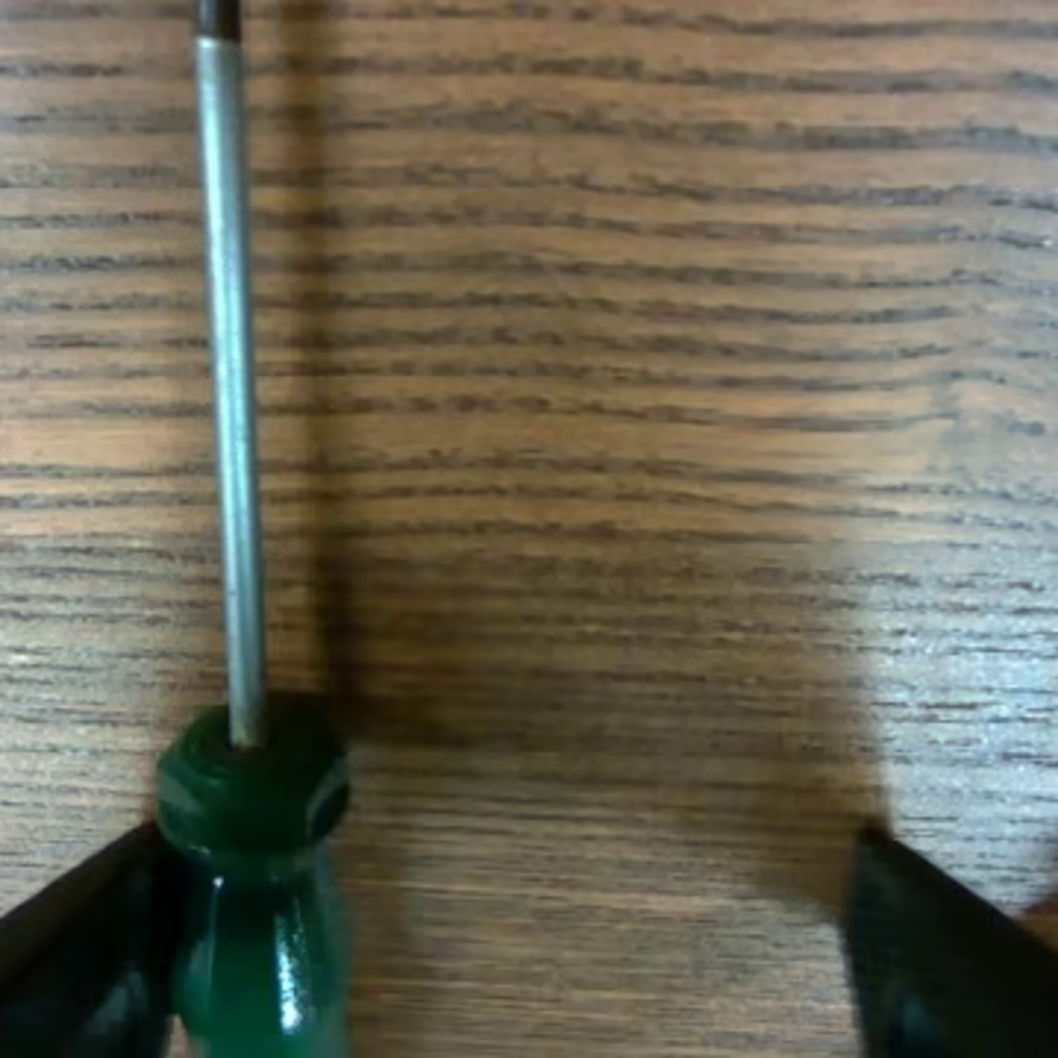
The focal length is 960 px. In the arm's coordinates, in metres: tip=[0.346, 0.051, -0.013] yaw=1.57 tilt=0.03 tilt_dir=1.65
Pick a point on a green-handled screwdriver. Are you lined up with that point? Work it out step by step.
Green-handled screwdriver: at (257, 865)
Where the gripper would land: (506, 863)
Gap right in the picture ~ -0.022 m
Gap up in the picture ~ 0.010 m
Picture right, in the arm's axes = (cos(yaw), sin(yaw)) = (cos(1.57), sin(1.57)) = (0.001, 1.000)
Picture up, in the arm's axes = (-sin(yaw), cos(yaw)) = (-1.000, 0.001)
Move = gap right * picture right + gap up * picture up = -0.022 * (0.001, 1.000) + 0.010 * (-1.000, 0.001) = (-0.010, -0.022) m
Goal = tip + move = (0.346, 0.051) + (-0.010, -0.022) = (0.336, 0.029) m
Length of the move = sqrt((-0.010)**2 + (-0.022)**2) = 0.024 m
Lined up (within 0.02 m)? 0.024 >= 0.02, so no
